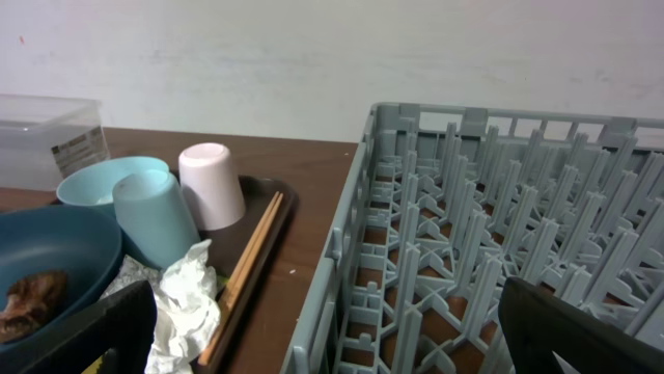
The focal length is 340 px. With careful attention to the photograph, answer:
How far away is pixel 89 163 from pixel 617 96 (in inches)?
31.91

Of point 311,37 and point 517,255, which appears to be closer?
point 517,255

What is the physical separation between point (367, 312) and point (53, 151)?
453mm

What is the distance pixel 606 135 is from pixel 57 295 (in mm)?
623

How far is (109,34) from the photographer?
59.3 centimetres

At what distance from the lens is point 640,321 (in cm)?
22.3

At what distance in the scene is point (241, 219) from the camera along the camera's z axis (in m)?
0.40

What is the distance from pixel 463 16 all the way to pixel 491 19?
0.04 meters

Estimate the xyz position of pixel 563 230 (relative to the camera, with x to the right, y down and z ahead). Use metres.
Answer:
(0.262, 0.050, 0.372)

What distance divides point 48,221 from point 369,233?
34.1 centimetres

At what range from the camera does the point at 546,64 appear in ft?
1.67

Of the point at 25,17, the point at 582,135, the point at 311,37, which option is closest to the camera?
the point at 582,135

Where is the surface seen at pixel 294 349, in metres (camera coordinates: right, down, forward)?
(-0.016, 0.077, 0.157)

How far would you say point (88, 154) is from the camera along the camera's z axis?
0.49 m

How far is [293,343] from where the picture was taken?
0.520 ft

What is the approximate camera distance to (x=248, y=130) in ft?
2.12

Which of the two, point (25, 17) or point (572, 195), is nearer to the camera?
point (572, 195)

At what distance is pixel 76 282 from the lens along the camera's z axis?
0.32 metres

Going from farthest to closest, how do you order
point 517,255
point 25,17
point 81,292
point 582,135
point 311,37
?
1. point 25,17
2. point 311,37
3. point 582,135
4. point 517,255
5. point 81,292

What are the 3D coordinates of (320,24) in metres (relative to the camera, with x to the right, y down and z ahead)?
(-0.014, -0.257, 0.535)

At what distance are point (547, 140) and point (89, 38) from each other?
0.77 metres

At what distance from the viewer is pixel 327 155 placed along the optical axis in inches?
22.68

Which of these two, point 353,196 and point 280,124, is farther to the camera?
point 280,124
